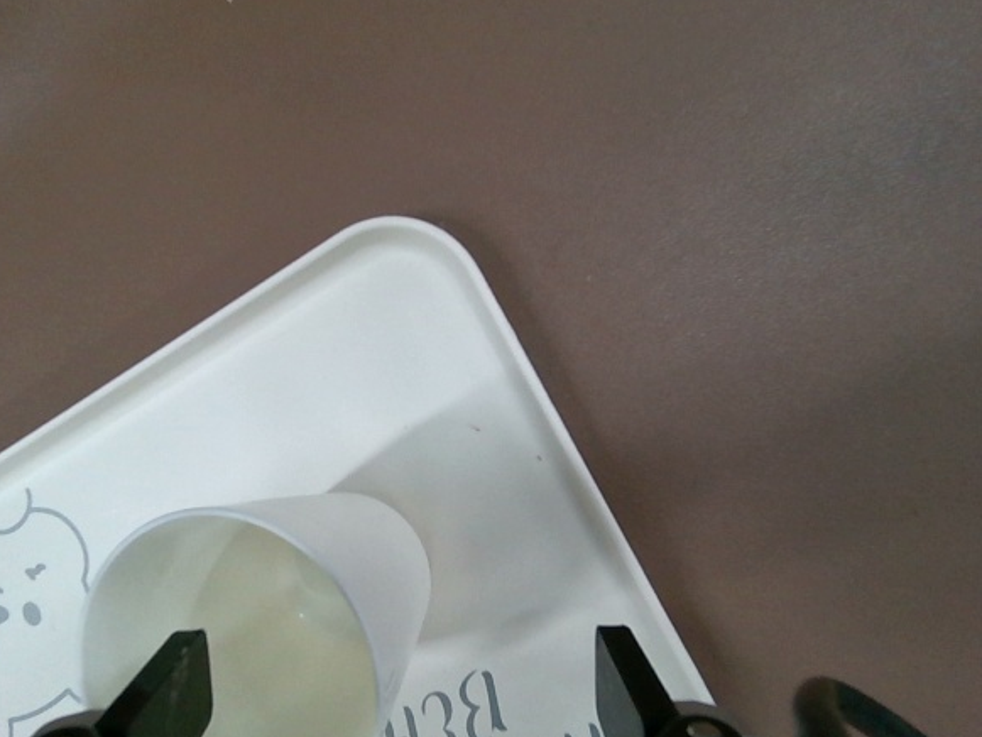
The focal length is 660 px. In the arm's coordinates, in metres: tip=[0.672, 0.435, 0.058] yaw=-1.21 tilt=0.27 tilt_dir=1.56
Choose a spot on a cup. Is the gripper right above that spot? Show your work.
Cup: at (308, 587)
Where the gripper would land: (402, 638)
Offset right in the picture ~ -0.047 m
Offset up in the picture ~ -0.004 m
Picture right, in the arm's axes = (cos(yaw), sin(yaw)) = (cos(-1.21), sin(-1.21)) = (0.353, -0.936)
Picture up, in the arm's axes = (-sin(yaw), cos(yaw)) = (0.936, 0.353)
Move = offset right * picture right + offset up * picture up = -0.047 * (0.353, -0.936) + (-0.004) * (0.936, 0.353) = (-0.020, 0.043) m
New position = tip + move = (0.672, 0.435) + (-0.020, 0.043) = (0.652, 0.478) m
Length of the move = sqrt((-0.020)**2 + 0.043**2) = 0.047 m
Lined up (within 0.02 m)? 0.047 >= 0.02, so no
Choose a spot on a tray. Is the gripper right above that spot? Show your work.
Tray: at (370, 372)
Where the gripper would land: (402, 638)
Offset right in the picture ~ -0.028 m
Offset up in the picture ~ 0.068 m
Picture right, in the arm's axes = (cos(yaw), sin(yaw)) = (cos(-1.21), sin(-1.21)) = (0.353, -0.936)
Picture up, in the arm's axes = (-sin(yaw), cos(yaw)) = (0.936, 0.353)
Move = offset right * picture right + offset up * picture up = -0.028 * (0.353, -0.936) + 0.068 * (0.936, 0.353) = (0.054, 0.050) m
New position = tip + move = (0.672, 0.435) + (0.054, 0.050) = (0.726, 0.485) m
Length of the move = sqrt(0.054**2 + 0.050**2) = 0.074 m
Lined up (within 0.02 m)? 0.074 >= 0.02, so no
